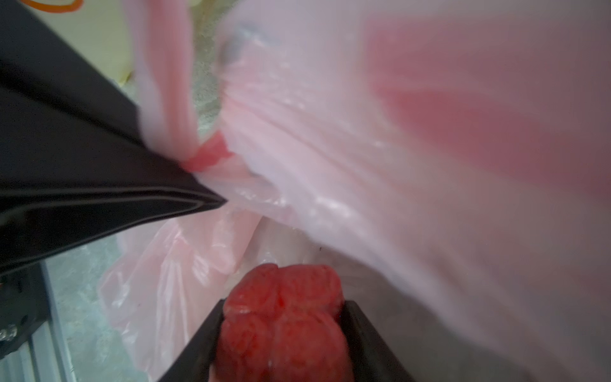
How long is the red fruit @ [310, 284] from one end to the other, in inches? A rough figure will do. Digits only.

1

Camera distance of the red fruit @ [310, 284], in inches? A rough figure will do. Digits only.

3

